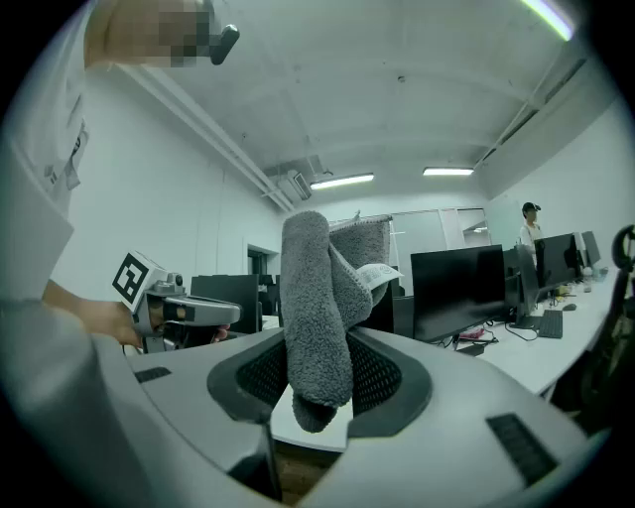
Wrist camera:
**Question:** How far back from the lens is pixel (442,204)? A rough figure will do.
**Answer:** 2.8 meters

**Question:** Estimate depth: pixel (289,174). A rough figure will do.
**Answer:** 2.8 meters

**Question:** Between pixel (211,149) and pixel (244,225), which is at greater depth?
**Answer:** Pixel (244,225)

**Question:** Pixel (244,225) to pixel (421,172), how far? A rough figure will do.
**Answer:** 4.1 meters

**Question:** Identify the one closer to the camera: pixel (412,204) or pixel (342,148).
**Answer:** Pixel (342,148)

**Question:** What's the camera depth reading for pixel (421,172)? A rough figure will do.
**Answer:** 3.0 meters

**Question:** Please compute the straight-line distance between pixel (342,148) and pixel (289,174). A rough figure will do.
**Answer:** 1.2 meters

